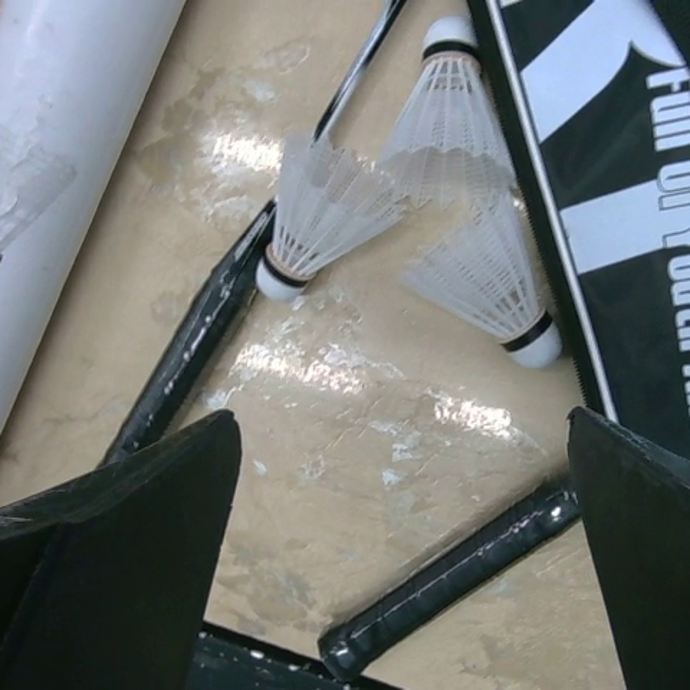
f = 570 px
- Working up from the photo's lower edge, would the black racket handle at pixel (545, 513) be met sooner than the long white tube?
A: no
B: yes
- B
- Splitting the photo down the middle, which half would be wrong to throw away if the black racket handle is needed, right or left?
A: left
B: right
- B
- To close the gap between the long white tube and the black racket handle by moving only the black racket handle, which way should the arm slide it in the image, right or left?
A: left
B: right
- A
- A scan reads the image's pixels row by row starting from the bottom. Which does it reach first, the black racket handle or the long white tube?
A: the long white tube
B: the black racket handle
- B
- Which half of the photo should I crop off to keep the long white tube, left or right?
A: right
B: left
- A
